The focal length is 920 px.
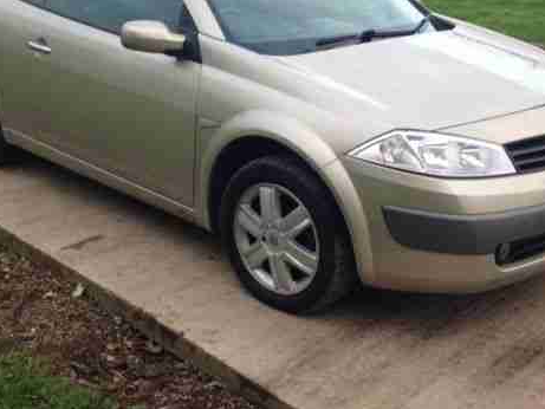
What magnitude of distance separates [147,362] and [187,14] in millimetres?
1642

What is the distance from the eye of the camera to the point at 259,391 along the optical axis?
3.39m

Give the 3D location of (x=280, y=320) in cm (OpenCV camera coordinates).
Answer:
(3, 49, 389)

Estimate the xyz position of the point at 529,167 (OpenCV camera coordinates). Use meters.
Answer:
(1.00, -0.15, 3.61)

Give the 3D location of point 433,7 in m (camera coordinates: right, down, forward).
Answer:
(1.83, -2.24, 10.49)

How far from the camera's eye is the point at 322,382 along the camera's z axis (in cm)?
343

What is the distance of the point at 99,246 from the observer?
464 centimetres

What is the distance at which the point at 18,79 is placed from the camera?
528cm

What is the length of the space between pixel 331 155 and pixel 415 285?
61 centimetres

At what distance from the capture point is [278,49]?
4114mm

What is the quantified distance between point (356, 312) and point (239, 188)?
2.40 feet

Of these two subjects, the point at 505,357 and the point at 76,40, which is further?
the point at 76,40

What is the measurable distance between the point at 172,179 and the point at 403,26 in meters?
1.41

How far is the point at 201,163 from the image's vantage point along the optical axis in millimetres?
4148

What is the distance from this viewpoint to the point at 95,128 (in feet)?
15.6

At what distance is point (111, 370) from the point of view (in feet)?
12.1

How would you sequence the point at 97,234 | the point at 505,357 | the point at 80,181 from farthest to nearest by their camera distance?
the point at 80,181
the point at 97,234
the point at 505,357

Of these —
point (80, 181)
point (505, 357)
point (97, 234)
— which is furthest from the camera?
point (80, 181)

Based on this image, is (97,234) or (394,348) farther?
(97,234)

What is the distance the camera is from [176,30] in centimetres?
431

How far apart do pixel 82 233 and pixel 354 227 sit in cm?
180

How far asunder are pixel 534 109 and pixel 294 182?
40.8 inches

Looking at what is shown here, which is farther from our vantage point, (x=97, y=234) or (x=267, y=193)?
(x=97, y=234)
